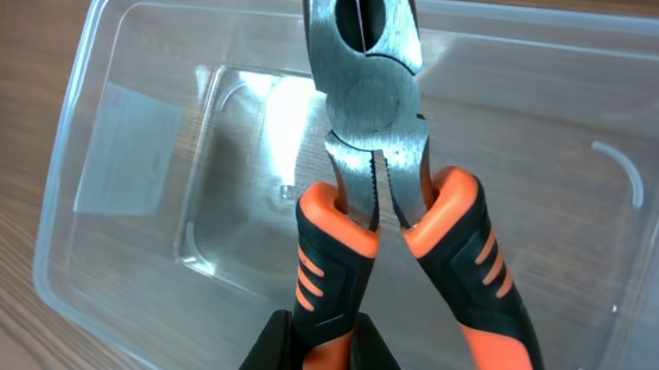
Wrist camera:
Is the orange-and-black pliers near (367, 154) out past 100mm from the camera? no
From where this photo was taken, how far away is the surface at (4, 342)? 373mm
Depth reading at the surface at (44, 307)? 354mm
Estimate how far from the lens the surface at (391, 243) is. 245mm
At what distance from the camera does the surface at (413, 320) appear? 237mm
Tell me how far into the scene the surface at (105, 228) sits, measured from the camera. 333mm
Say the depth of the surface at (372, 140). 74mm
